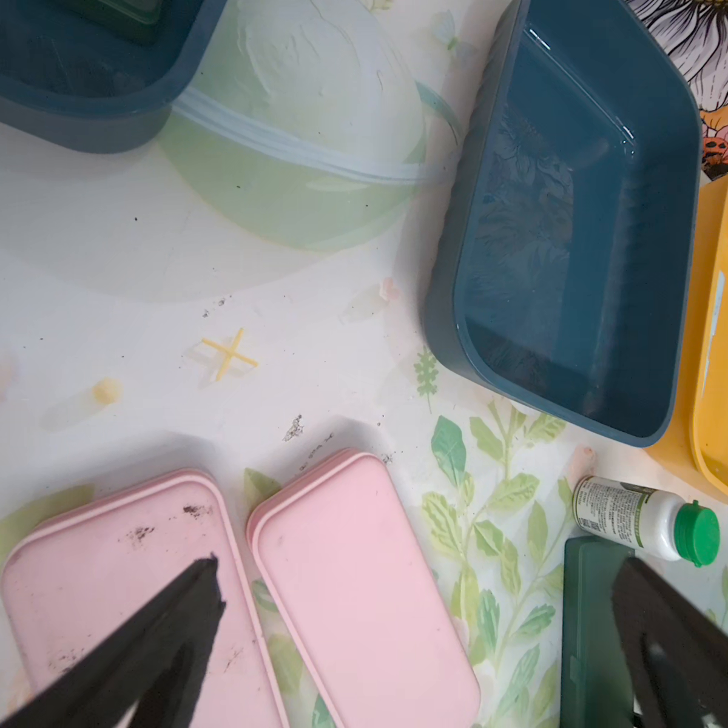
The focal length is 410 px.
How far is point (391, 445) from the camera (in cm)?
29.2
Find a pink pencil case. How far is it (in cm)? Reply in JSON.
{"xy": [343, 567], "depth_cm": 23.7}
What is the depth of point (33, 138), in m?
0.204
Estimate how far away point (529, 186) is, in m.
0.379
